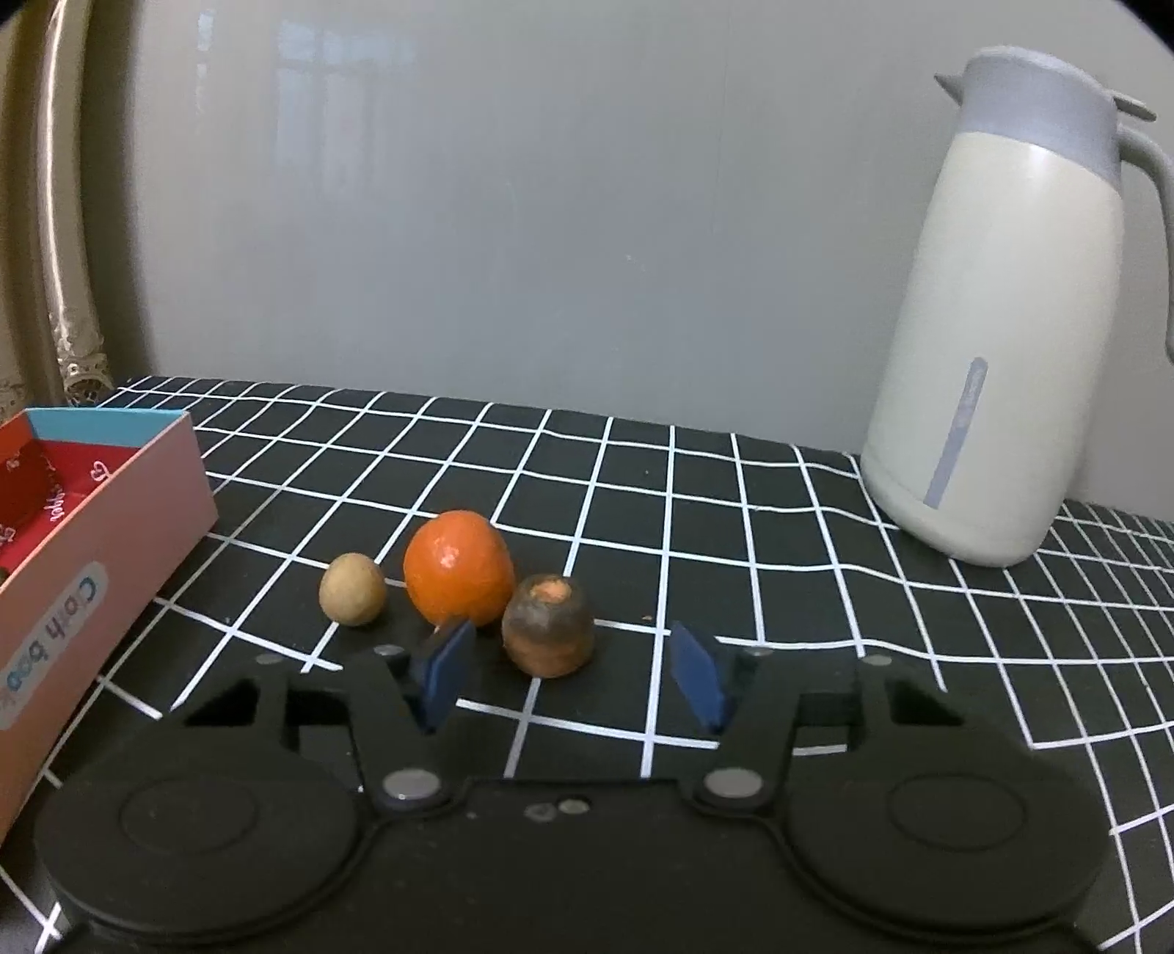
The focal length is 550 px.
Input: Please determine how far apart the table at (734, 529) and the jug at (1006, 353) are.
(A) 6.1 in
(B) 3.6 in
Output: (A)
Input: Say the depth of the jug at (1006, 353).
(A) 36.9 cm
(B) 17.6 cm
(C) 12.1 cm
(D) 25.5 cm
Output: (B)
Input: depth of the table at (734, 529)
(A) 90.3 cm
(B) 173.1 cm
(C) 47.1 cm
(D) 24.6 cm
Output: (D)
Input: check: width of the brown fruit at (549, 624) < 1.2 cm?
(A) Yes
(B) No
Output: (B)
